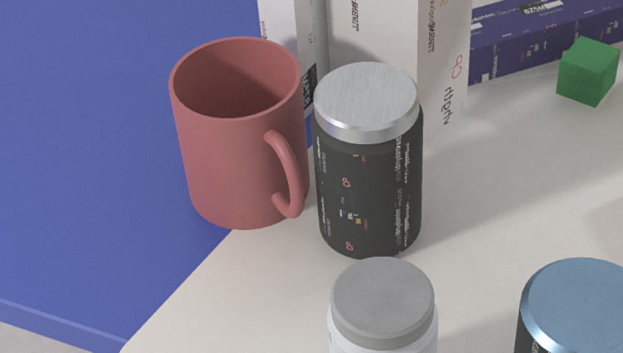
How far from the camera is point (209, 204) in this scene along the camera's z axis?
764 millimetres

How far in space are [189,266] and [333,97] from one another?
0.553 feet

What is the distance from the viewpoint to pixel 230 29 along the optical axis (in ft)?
3.10

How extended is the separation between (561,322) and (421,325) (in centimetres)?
7.4

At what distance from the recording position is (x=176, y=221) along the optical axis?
78.3 cm

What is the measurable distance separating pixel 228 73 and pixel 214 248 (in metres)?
0.13

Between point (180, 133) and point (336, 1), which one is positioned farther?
point (336, 1)

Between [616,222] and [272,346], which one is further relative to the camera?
[616,222]

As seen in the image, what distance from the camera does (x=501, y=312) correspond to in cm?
70.6

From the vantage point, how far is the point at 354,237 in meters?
0.72

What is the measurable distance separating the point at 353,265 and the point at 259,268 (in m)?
0.16

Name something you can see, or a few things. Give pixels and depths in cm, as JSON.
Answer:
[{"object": "block", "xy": [588, 71], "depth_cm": 82.4}, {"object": "mug", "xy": [243, 147], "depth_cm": 71.5}]

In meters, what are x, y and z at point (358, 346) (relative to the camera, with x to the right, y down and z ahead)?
(0.025, 0.092, 0.578)

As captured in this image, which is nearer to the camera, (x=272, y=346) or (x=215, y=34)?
(x=272, y=346)

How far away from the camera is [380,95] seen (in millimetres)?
675

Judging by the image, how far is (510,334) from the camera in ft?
2.27

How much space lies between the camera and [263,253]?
75.5cm

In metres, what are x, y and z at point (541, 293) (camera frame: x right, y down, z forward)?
(0.125, 0.063, 0.577)
